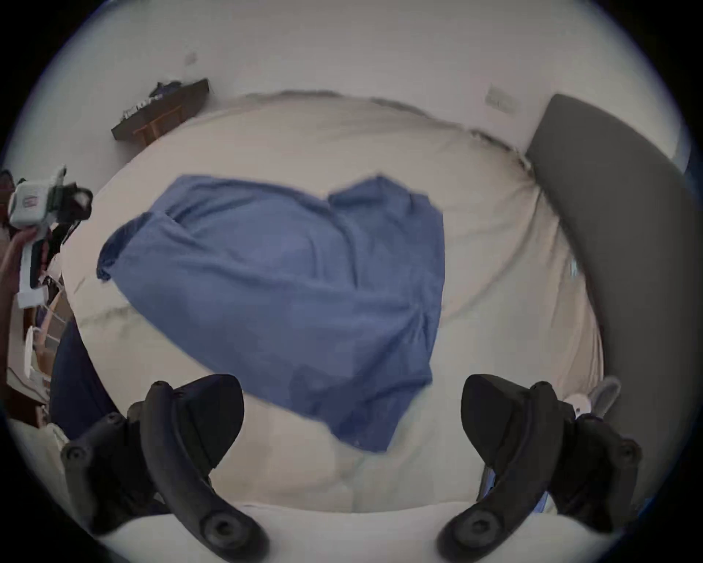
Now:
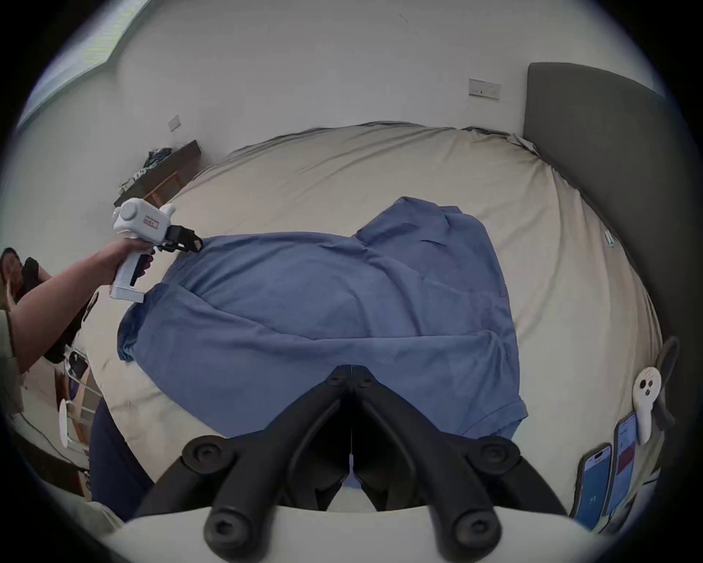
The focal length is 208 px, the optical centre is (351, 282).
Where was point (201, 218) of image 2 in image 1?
[195, 155]
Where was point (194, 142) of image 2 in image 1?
[205, 80]
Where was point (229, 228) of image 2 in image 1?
[220, 169]
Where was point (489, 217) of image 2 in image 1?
[454, 212]
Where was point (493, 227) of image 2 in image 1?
[453, 221]
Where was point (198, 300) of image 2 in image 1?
[179, 228]
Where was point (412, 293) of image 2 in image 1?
[359, 253]
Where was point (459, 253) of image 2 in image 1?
[412, 233]
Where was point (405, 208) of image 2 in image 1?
[376, 182]
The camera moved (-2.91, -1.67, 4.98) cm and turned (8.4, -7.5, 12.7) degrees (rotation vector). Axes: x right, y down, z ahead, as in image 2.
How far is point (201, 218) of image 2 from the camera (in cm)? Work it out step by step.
Same point in image 1: (195, 155)
Lens distortion: too large to triangulate
Estimated depth: about 52.6 cm
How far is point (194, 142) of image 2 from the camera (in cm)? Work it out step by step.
Same point in image 1: (205, 80)
Lens distortion: too large to triangulate
Estimated depth: about 111.0 cm
